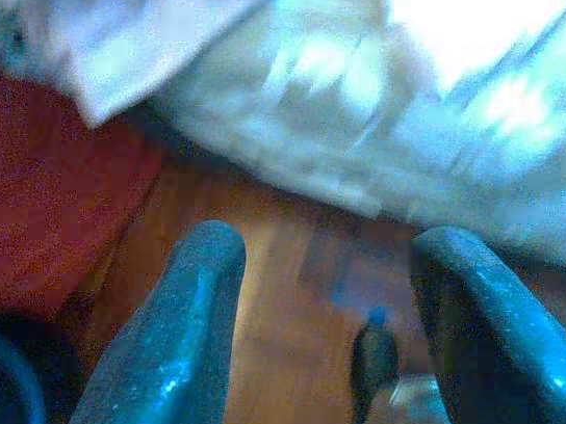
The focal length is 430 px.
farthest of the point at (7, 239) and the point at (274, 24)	point at (7, 239)
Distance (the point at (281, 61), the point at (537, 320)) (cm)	26.2
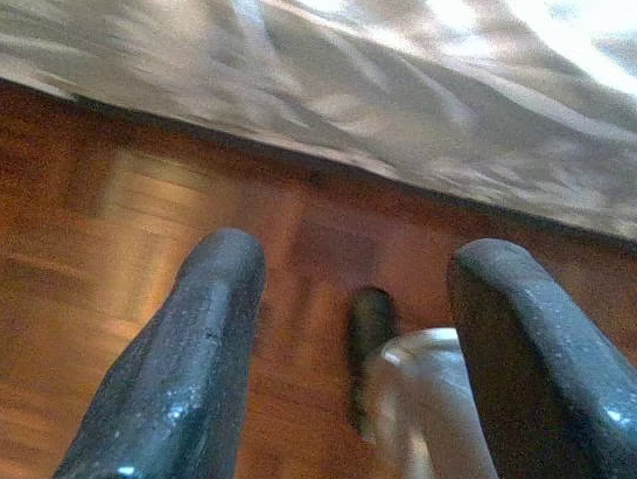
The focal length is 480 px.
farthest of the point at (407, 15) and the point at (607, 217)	point at (607, 217)
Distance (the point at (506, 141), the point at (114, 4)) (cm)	29.0
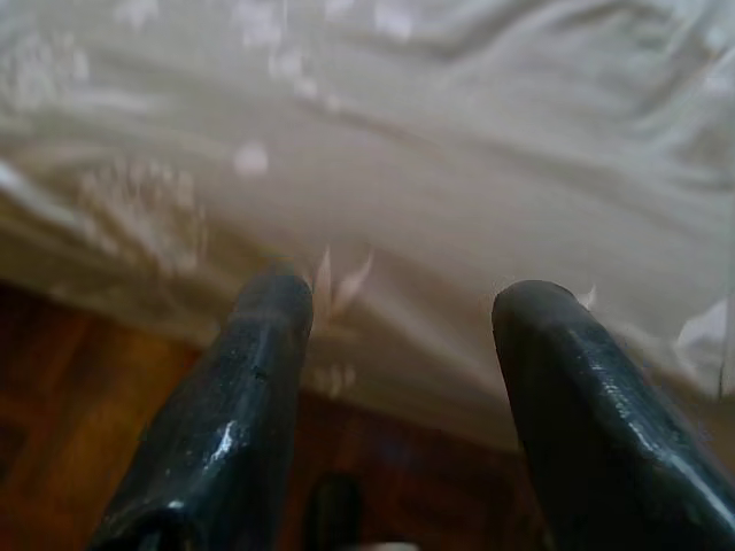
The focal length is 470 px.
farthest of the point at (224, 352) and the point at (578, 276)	point at (578, 276)
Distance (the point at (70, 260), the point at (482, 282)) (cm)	27.4
